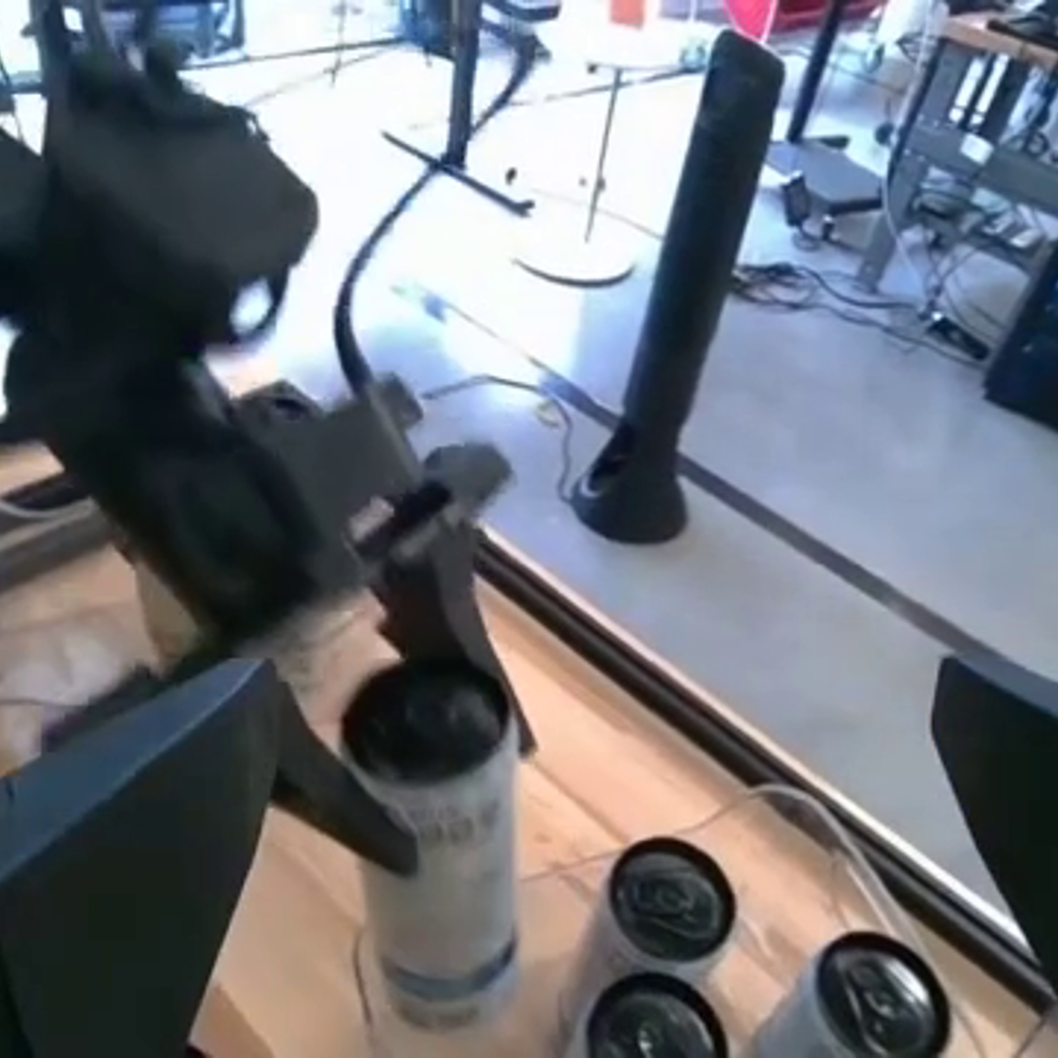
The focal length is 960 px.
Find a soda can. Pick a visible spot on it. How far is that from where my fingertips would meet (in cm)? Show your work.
Where the fingertips would meet: at (620, 690), depth: about 10.9 cm
Soda can: at (639, 1009), depth: about 35.6 cm
Ahead = object depth - fingertip depth = 35.6 - 10.9 = 24.7 cm
Right of the fingertips: about 3.1 cm
Down from the fingertips: about 16.3 cm
Straight-line distance = sqrt(ahead^2 + right^2 + down^2) = sqrt(24.7^2 + 3.1^2 + 16.3^2) = 29.8 cm
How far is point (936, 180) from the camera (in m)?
3.13
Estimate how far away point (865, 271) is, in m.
3.20
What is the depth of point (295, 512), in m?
0.26
